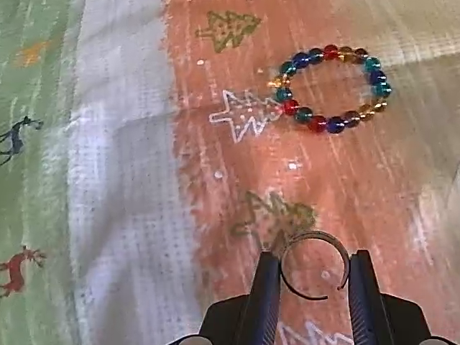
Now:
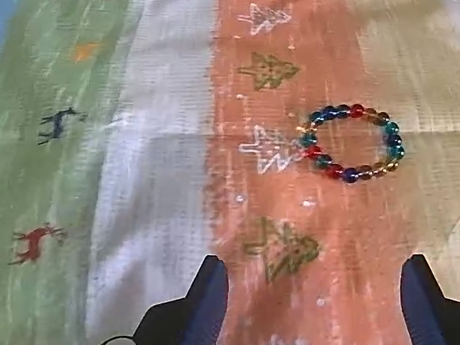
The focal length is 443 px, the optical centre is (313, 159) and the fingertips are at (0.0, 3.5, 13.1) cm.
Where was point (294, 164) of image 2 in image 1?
[271, 125]
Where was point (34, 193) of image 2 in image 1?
[5, 218]
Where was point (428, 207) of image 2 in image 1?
[427, 146]
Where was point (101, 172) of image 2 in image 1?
[68, 179]
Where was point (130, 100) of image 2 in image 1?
[85, 94]
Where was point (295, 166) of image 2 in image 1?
[273, 127]
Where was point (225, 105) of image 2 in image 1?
[187, 76]
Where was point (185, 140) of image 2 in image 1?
[150, 124]
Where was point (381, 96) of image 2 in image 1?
[355, 32]
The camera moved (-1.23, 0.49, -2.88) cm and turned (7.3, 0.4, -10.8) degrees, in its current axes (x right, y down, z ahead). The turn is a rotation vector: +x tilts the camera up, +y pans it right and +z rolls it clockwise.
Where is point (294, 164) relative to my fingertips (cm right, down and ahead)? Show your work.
Match in image 1: (271, 125)
Lens distortion: small
Without the rotation = (271, 125) rotated by (-7.3, -0.4, 10.8) degrees = (270, 174)
Parallax in x = 270 - 294 = -24 px
Pixels from centre = 270 - 313 = -43 px
Depth = (focal length * move right - pixels from centre * move ahead) / parallax = (443 * (-1.23) - (-43) * (-2.88)) / (-24) = (-544.89 - 123.84) / (-24) = -668.73 / (-24) = 27.9 cm
Right of the camera = (x - centre x) * depth / focal length = (294 - 313) * 27.9 / 443 = -1.2 cm
Down from the camera = (y - centre y) * depth / focal length = (164 - 159) * 27.9 / 443 = 0.3 cm
From the fingertips = (right, down, depth) - fingertips = (-1.2, 0.3, 27.9) - (0.0, 3.5, 13.1) = (-1.2, -3.2, 14.8) cm
Between the fingers? no
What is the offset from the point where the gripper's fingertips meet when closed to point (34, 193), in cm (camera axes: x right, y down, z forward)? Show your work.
Match in image 1: (5, 218)
Lens distortion: too large to triangulate
Depth ~ 22.8 cm
Right of the camera ~ -16.8 cm
Down from the camera ~ 2.0 cm
From the fingertips = (right, down, depth) - fingertips = (-16.8, 2.0, 22.8) - (0.0, 3.5, 13.1) = (-16.8, -1.5, 9.7) cm
Between the fingers? no
